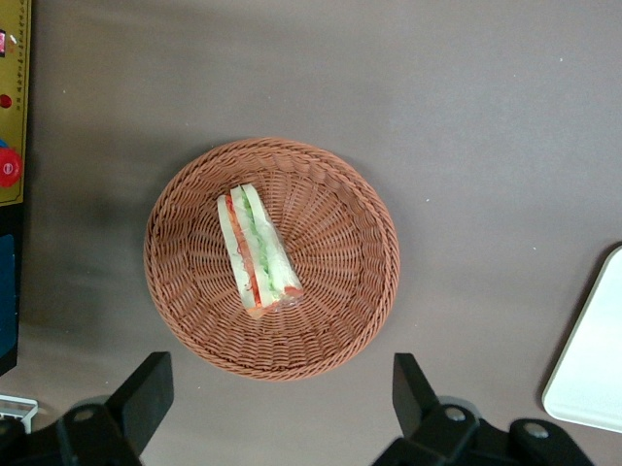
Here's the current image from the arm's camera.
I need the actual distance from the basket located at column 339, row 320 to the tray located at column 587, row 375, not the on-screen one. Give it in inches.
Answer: 13.9 in.
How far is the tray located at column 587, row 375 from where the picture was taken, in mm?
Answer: 511 mm.
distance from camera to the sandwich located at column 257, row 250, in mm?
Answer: 395 mm.
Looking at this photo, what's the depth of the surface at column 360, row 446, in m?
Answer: 0.562 m.
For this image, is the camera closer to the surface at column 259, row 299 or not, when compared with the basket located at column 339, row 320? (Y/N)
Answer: Y.
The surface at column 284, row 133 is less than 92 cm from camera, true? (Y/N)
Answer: Y.
